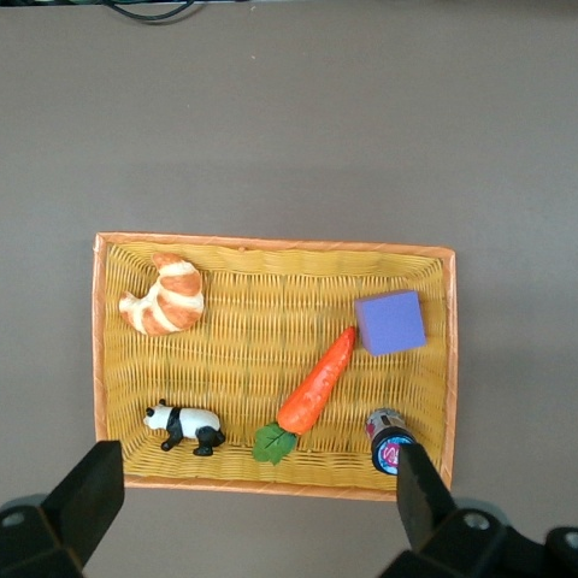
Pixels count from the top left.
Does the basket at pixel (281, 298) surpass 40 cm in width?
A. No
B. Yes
A
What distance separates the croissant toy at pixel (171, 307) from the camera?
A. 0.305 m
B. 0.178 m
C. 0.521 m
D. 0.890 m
C
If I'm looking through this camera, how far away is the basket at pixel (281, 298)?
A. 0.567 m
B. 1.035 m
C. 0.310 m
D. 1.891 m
A
